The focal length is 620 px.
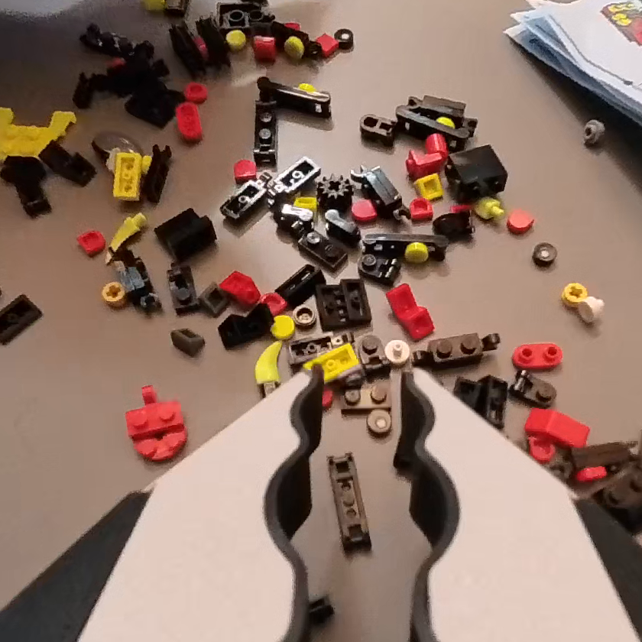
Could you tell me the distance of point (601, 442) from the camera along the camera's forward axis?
0.595 ft

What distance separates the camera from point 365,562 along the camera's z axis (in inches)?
6.57

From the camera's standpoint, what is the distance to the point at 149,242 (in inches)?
8.99

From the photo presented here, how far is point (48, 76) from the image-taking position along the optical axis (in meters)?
0.272

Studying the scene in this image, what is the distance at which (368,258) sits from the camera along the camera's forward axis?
0.706ft

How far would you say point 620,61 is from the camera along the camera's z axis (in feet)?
0.796

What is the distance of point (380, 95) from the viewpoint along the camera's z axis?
26.1 centimetres

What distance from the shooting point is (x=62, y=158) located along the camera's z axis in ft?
0.801

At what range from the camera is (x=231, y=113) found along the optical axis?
25.9 cm
